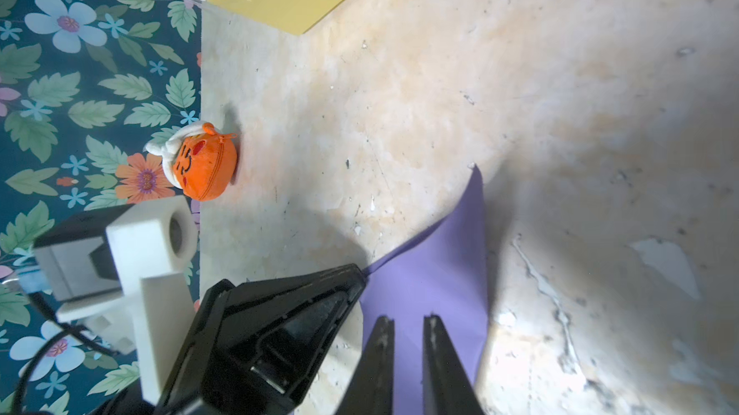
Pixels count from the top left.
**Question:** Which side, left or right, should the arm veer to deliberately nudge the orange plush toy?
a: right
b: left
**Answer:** b: left

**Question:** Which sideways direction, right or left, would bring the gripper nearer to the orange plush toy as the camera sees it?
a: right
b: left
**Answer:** b: left

